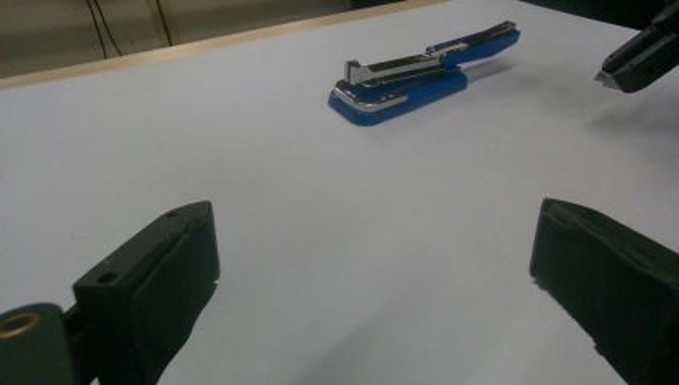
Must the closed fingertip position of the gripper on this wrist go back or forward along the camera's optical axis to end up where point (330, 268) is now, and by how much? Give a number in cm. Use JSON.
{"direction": "forward", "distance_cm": 6.8}

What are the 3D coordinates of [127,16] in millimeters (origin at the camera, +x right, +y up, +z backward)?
(-746, 616, -1209)

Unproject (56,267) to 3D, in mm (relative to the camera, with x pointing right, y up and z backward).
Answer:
(-147, -39, -179)

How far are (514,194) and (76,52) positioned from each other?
144.3 centimetres

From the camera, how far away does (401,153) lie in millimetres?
256

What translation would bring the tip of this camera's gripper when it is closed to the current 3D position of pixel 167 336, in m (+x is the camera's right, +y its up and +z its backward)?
(-0.044, -0.021, 0.045)

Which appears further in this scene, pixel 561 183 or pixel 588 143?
pixel 588 143

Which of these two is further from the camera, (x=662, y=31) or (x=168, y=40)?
(x=168, y=40)

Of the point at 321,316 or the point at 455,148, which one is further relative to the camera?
the point at 455,148

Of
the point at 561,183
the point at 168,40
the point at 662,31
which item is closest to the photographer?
the point at 561,183

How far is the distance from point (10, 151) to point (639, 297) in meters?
0.351

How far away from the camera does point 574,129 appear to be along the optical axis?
28.5cm

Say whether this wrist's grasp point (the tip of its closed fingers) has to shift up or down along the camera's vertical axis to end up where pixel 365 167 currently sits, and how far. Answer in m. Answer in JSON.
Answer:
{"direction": "up", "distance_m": 0.025}

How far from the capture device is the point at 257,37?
19.27 inches

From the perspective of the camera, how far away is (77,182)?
0.227 meters

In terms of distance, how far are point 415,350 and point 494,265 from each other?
66mm

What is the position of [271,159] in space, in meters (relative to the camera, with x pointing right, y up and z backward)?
(-0.049, 0.024, -0.249)

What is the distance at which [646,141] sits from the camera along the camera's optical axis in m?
0.274

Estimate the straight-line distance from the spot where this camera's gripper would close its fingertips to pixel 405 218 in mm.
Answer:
100

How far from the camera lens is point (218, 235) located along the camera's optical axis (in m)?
0.197

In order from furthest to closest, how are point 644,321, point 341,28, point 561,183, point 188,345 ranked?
1. point 341,28
2. point 561,183
3. point 188,345
4. point 644,321

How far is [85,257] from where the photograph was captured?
7.23 inches

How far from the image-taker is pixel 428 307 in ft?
0.546

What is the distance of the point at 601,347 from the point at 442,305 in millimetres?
97

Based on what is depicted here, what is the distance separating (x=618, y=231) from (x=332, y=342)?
11.7 centimetres

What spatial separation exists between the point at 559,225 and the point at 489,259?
0.113 metres

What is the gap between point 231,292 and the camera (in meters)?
0.170
